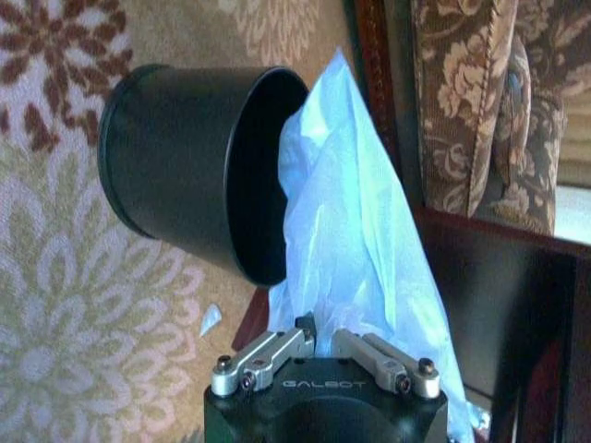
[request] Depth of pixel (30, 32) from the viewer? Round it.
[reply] 36 centimetres.
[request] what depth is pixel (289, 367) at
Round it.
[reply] 15 centimetres.
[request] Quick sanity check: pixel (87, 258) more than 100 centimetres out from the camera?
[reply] No.
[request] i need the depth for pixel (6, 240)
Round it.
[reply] 37 centimetres.
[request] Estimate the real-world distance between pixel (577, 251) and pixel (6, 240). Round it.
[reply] 97 centimetres.
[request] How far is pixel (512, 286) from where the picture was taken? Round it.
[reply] 65 centimetres.
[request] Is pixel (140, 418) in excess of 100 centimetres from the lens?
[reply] No.
